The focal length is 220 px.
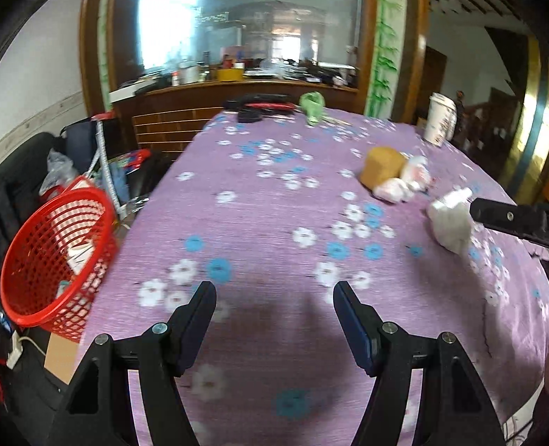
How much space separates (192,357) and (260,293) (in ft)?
0.345

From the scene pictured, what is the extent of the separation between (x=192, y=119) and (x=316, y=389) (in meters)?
1.007

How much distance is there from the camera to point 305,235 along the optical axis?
223 mm

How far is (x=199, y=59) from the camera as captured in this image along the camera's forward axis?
2.558 feet

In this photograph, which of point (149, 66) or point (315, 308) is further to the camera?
point (149, 66)

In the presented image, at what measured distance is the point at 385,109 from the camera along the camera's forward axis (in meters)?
0.921

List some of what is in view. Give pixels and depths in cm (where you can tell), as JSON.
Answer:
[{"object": "purple flowered tablecloth", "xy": [262, 213], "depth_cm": 24.5}, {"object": "red trash basket", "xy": [48, 255]}, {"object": "wooden counter", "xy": [206, 97], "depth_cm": 76.4}, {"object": "green bag", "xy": [312, 104], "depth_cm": 55.9}, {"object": "tan box", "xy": [380, 167], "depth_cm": 25.8}, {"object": "paper cup", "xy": [440, 118], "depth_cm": 48.8}]

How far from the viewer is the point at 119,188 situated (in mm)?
696

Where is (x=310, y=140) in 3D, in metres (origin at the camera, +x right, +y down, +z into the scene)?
(0.075, -0.175, 0.428)

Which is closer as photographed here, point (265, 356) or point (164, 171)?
point (265, 356)

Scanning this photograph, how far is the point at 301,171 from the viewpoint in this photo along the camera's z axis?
0.322 meters

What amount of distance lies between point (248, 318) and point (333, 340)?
2.66 inches

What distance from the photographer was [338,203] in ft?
0.877

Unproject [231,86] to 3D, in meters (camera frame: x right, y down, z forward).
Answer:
(-0.171, -0.550, 0.728)

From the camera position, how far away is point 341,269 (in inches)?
7.52

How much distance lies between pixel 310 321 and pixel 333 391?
0.060m

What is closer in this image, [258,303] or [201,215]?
[258,303]

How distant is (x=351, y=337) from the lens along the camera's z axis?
72mm
